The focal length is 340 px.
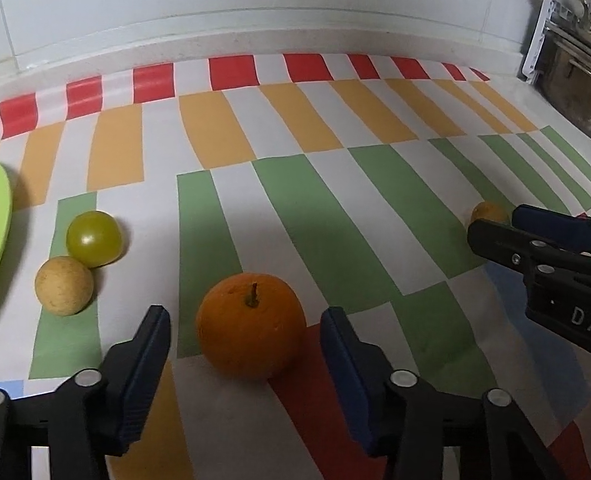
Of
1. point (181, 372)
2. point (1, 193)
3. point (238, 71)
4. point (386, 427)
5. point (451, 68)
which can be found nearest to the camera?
point (386, 427)

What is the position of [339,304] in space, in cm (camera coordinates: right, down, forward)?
(2.0, 2.9, 15.2)

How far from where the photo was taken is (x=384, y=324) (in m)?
0.148

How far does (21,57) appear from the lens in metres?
0.202

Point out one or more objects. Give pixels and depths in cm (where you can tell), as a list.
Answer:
- orange (252, 327): 10.7 cm
- green tomato (94, 238): 13.6 cm
- yellow fruit (489, 212)
- tan round fruit (64, 286): 11.8 cm

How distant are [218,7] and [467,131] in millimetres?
257

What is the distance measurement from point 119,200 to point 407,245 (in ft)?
0.541

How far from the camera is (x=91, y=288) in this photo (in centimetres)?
13.0

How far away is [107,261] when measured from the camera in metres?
0.144

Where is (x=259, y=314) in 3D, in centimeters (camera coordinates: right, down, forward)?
(-1.1, 2.4, 10.8)

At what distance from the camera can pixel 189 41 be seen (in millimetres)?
260

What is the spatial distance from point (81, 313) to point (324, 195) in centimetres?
14.5

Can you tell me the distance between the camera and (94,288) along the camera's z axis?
14.0cm

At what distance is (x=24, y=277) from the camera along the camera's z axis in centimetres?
13.5

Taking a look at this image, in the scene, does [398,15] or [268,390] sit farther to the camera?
[398,15]

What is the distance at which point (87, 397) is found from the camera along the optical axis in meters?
0.063

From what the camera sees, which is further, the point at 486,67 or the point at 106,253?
the point at 486,67

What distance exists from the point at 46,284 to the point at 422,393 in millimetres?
143
